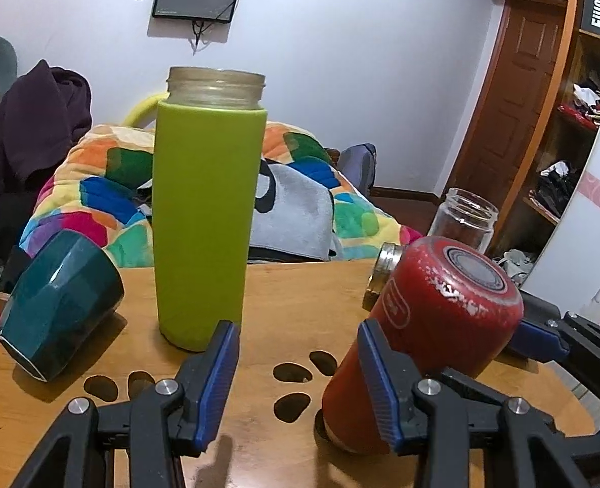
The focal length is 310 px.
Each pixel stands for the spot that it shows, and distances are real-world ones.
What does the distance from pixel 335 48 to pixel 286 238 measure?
156.3cm

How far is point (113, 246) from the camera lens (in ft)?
1.340

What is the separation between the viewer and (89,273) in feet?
0.543

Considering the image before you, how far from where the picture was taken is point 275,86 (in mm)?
1563

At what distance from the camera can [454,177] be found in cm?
229.3

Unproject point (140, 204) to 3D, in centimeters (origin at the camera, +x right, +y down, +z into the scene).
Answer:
(-29.9, -7.6, 53.0)

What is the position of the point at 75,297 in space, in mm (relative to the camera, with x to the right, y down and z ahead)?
(-139, 32, 154)

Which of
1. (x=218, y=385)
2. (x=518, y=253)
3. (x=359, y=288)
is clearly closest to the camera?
(x=218, y=385)

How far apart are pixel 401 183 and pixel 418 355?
2394 mm

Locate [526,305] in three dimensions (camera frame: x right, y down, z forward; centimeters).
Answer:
(21.2, 5.6, 23.1)

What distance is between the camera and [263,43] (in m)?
1.390

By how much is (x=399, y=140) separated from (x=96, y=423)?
2291 millimetres

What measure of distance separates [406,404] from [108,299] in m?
0.189

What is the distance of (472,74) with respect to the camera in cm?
192.1

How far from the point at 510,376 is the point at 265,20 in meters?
1.727

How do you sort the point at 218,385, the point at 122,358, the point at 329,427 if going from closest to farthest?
the point at 218,385 < the point at 329,427 < the point at 122,358

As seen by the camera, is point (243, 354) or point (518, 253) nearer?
point (243, 354)

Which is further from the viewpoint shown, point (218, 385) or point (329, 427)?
point (329, 427)

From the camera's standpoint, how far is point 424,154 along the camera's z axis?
223.4 centimetres

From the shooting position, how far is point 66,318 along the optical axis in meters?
0.146

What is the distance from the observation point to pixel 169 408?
67 mm

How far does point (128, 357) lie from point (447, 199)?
32.5cm

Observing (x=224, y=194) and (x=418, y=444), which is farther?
(x=224, y=194)
